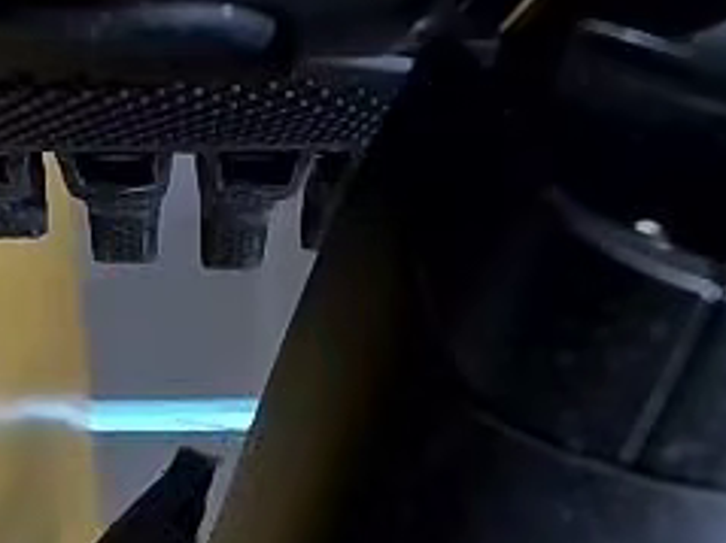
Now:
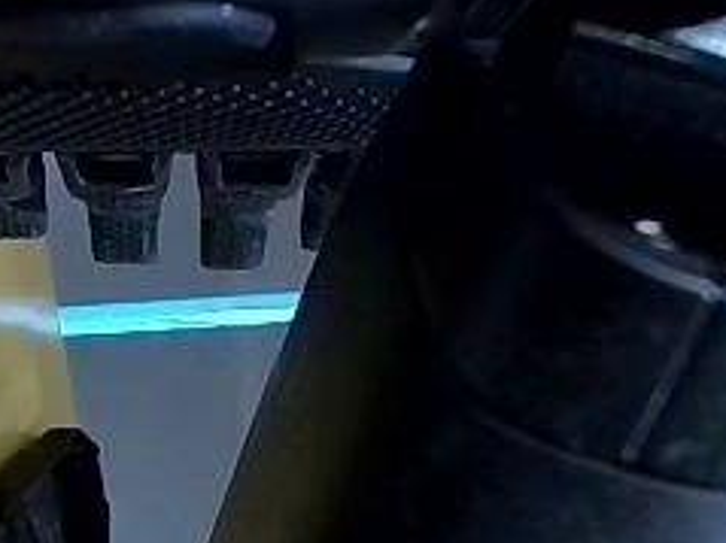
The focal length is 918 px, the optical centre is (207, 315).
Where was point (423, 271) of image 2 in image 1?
on the gripper
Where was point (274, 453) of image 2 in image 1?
on the gripper
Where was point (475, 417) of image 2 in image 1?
on the gripper
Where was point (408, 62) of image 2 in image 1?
on the gripper
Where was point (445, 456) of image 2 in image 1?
on the gripper
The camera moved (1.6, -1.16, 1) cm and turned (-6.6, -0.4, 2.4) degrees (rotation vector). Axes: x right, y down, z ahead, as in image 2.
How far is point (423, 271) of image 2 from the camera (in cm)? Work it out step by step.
Match in image 1: it moves with the camera, so can't triangulate
Depth by eye ≈ 6.3 cm
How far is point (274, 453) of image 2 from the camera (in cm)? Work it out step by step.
Match in image 1: it moves with the camera, so can't triangulate
Depth by eye ≈ 7.7 cm
